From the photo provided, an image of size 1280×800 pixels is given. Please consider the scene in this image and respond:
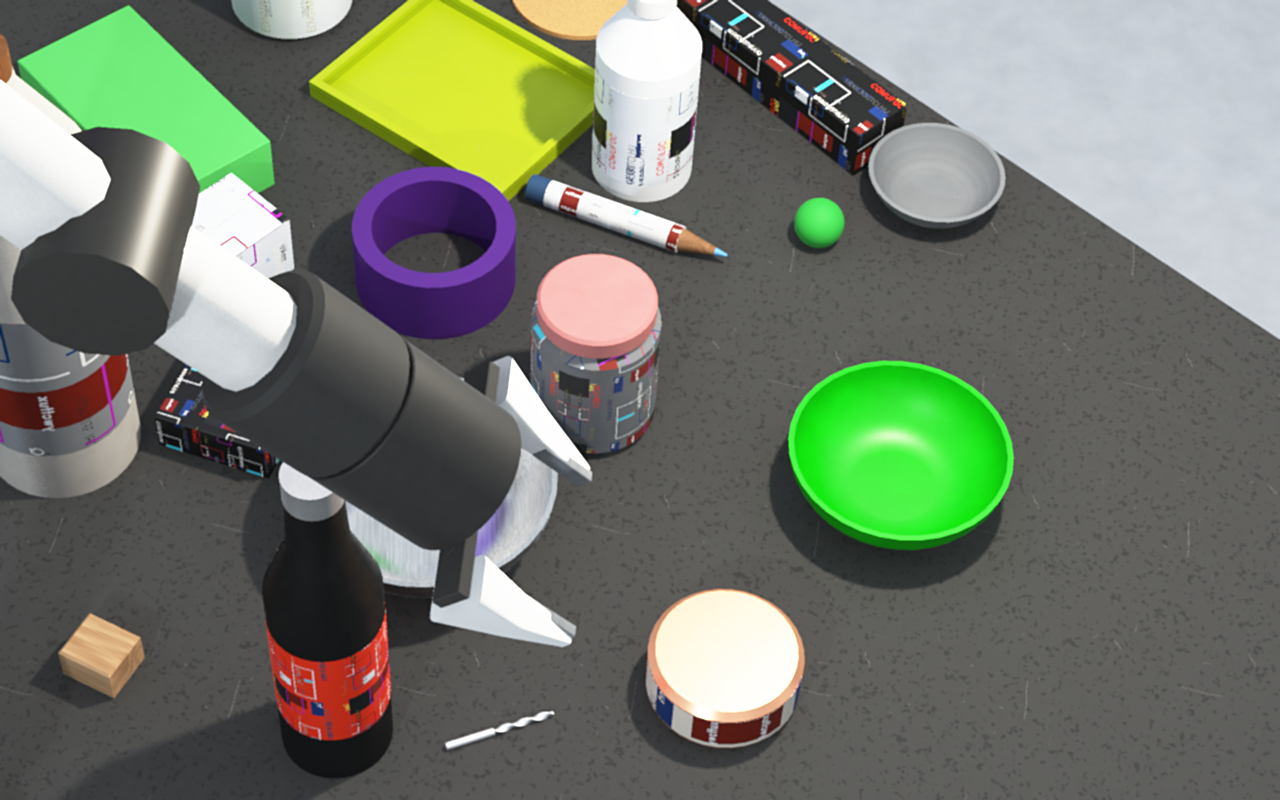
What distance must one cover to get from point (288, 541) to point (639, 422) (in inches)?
12.54

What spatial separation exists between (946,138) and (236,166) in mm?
455

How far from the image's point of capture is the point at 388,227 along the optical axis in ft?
5.060

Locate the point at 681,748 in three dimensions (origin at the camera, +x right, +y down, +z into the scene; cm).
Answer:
(2.2, 18.8, 134.3)

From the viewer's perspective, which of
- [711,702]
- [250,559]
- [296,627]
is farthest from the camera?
[250,559]

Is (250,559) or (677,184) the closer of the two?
(250,559)

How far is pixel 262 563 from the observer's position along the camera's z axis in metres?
1.407

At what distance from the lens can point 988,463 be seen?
1447 millimetres

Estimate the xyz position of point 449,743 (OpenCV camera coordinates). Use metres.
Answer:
(-0.102, 0.184, 1.334)

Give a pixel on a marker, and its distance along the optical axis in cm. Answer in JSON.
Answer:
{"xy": [616, 216], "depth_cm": 156.3}

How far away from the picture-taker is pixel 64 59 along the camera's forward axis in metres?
1.593

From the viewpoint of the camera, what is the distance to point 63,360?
1.340 m

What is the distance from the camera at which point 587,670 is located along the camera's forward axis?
54.00 inches

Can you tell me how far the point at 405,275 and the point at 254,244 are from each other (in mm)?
95

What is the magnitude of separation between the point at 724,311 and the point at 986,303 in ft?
0.540

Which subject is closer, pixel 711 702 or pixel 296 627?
pixel 296 627

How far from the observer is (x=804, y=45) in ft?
5.361

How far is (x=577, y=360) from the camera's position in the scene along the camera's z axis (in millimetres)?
1398
